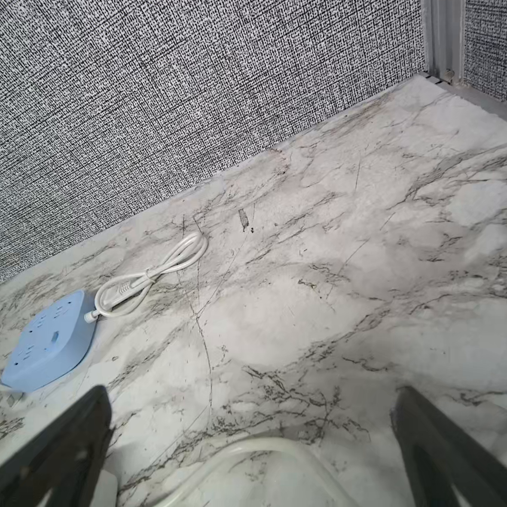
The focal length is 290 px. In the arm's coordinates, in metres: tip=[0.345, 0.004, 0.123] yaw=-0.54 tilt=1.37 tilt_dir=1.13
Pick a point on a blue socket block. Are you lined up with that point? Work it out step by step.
Blue socket block: pixel (56, 337)
Spot straight below the gripper: (343, 491)
Offset right in the image ≈ -0.287 m
Offset up in the image ≈ 0.145 m
Image right, in the arm's axes = (cos(yaw), sin(yaw)) = (cos(-0.54), sin(-0.54)) = (0.858, -0.514)
Image up, in the arm's axes = (-sin(yaw), cos(yaw)) = (0.514, 0.858)
Move = offset right · image right + offset up · image up = -0.287 · (0.858, -0.514) + 0.145 · (0.514, 0.858) = (-0.172, 0.272) m
Goal = tip + move = (0.345, 0.004) + (-0.172, 0.272) = (0.173, 0.276) m
Distance to move = √((-0.172)² + 0.272²) = 0.322 m
Lined up (within 0.02 m)? 0.322 ≥ 0.02, so no
